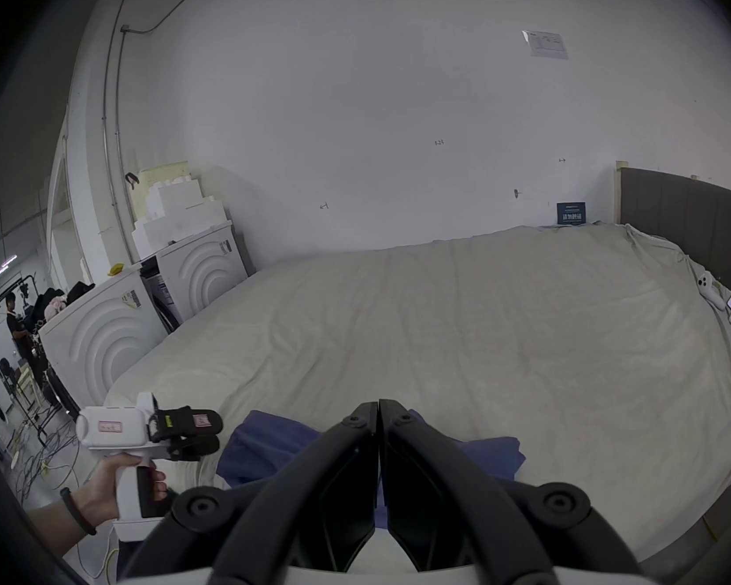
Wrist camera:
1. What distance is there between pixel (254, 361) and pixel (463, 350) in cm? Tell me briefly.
Best guess: 46.9 centimeters.
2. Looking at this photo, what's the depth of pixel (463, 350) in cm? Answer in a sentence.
It's 43.2 centimeters away.
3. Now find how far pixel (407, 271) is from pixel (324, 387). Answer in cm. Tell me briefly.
Just about 51.8 centimeters.
